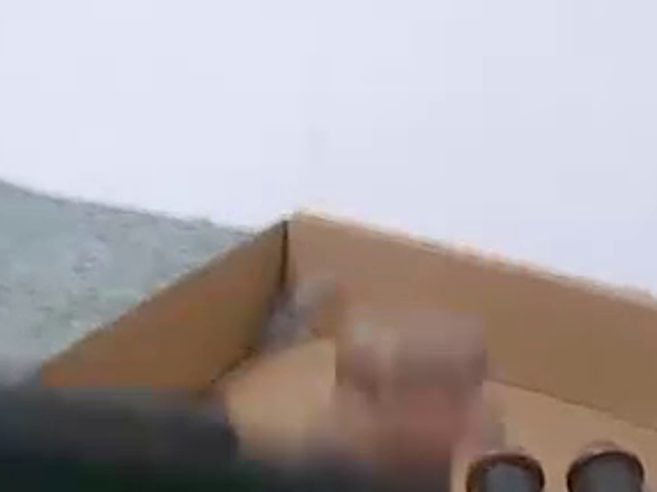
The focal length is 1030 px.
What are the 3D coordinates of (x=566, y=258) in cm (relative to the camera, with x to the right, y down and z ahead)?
(9.7, 0.5, 41.9)

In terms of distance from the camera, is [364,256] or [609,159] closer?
[364,256]

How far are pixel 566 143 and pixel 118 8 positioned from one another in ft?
0.628

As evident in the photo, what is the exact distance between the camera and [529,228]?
42.1 centimetres

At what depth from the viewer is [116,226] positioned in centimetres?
45.5

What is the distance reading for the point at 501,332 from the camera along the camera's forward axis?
325 mm

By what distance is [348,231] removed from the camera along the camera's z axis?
334 millimetres

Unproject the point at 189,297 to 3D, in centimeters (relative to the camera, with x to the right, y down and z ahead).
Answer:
(-3.9, 1.5, 30.0)

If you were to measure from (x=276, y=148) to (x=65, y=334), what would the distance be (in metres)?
0.133

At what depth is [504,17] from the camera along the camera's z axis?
0.398 metres

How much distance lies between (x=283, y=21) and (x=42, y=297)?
0.470ft

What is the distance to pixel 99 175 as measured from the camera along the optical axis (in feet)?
1.572

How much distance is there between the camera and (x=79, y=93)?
0.470m

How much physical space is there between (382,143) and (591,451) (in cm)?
19.2

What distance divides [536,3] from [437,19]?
3.9 cm

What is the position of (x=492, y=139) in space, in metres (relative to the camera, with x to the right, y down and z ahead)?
(0.065, -0.043, 0.414)

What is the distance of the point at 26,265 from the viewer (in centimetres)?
41.0

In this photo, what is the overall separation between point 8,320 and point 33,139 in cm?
14.1

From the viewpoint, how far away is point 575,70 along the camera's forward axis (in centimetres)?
39.4
